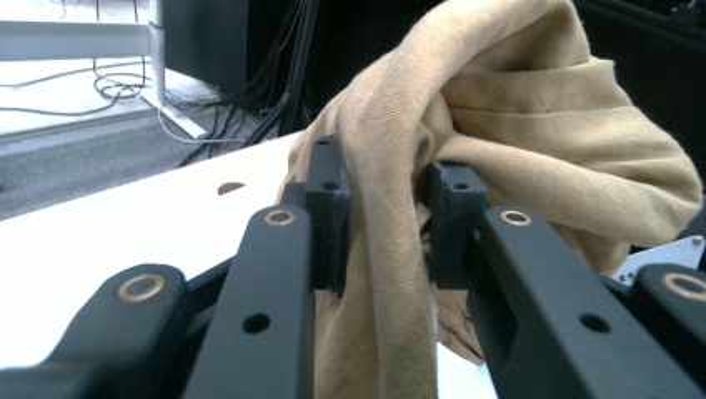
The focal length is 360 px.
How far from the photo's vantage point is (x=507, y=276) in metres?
0.069

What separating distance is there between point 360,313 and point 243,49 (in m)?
1.839

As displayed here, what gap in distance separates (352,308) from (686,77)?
121.9cm

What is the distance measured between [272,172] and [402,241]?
1.731ft

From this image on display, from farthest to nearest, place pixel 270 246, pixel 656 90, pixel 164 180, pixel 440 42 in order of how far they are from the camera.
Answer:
1. pixel 656 90
2. pixel 164 180
3. pixel 440 42
4. pixel 270 246

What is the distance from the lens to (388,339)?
3.29 inches

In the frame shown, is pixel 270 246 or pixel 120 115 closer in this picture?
pixel 270 246

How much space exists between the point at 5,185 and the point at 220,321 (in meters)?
1.624

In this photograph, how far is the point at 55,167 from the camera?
1.341 meters

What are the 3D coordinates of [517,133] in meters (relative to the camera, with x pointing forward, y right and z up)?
(0.116, 0.053, 0.021)

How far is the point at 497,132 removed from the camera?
119 millimetres

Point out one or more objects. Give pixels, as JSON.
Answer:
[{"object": "tan cloth", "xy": [502, 140]}]

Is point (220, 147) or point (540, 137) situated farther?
point (220, 147)

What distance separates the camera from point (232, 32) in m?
1.675

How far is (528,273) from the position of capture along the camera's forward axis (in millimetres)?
64

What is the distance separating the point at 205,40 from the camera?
5.791 feet

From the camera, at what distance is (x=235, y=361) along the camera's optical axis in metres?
0.048

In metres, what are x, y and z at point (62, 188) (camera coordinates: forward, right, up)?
(1.263, -1.024, 0.039)
